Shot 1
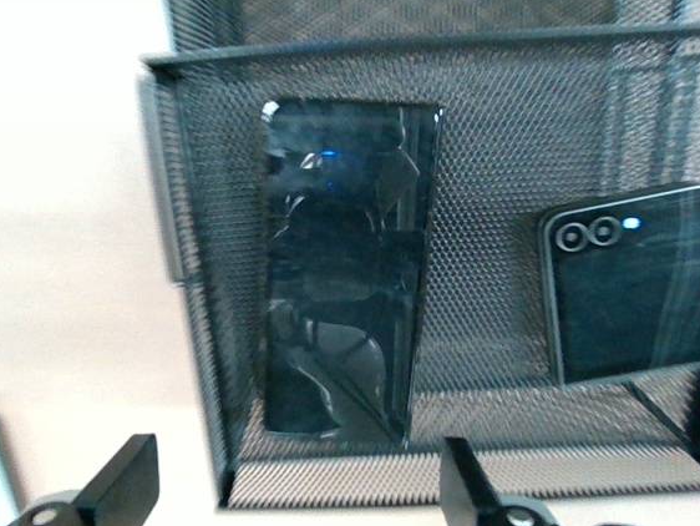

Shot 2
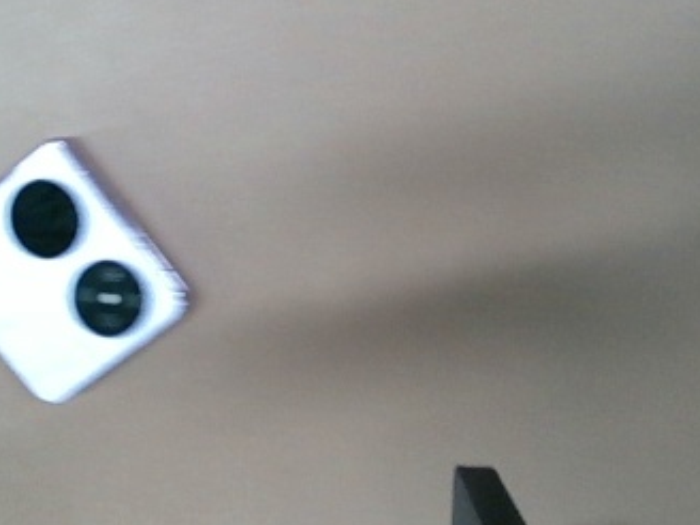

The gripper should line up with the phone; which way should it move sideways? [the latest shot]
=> Left.
